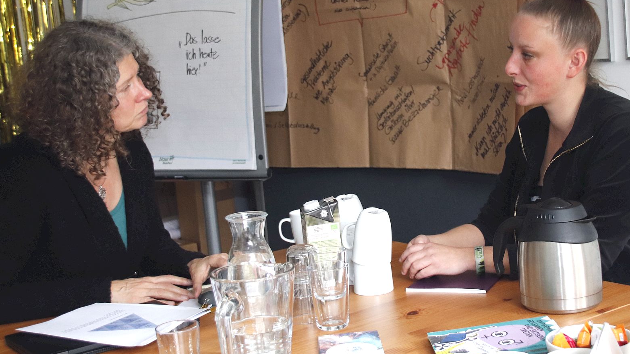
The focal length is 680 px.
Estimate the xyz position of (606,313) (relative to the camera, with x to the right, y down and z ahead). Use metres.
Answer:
(0.49, 0.23, 1.12)

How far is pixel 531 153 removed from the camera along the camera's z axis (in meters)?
1.80

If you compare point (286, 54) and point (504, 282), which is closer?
point (504, 282)

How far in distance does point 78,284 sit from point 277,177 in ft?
6.18

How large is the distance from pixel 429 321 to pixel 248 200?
226cm

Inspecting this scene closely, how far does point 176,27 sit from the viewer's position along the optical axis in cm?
258

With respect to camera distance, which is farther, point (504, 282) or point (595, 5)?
point (595, 5)

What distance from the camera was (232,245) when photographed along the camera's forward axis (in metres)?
1.32

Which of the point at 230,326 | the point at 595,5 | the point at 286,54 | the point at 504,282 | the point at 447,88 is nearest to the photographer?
the point at 230,326

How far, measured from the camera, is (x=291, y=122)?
9.73 ft

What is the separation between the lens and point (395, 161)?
2627 mm

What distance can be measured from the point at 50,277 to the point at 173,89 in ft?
3.70

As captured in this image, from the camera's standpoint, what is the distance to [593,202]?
4.74ft

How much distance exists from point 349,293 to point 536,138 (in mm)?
794

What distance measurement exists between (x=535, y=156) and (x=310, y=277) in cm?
87

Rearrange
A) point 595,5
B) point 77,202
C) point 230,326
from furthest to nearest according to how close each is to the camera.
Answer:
point 595,5 > point 77,202 > point 230,326

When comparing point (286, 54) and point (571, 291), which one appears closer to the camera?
point (571, 291)

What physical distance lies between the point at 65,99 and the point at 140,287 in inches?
23.0

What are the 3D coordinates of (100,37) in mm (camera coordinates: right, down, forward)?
(-567, -370, 1806)

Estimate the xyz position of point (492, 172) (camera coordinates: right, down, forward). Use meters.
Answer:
(0.60, -0.02, 2.27)

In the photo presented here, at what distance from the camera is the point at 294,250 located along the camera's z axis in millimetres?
1344

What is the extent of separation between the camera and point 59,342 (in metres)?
1.21

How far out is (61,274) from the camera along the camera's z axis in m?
1.64
